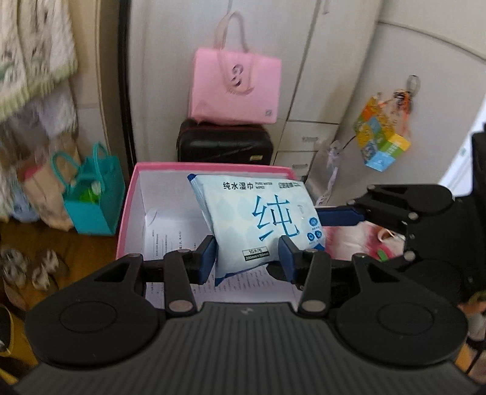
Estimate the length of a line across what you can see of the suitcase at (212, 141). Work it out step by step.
Physical size: about 34.9 cm
Edges: (177, 140), (272, 144)
Size in the image = sqrt((272 - 177)^2 + (144 - 140)^2) = 95 px
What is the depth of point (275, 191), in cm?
19.3
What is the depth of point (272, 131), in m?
1.068
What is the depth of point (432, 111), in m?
0.591
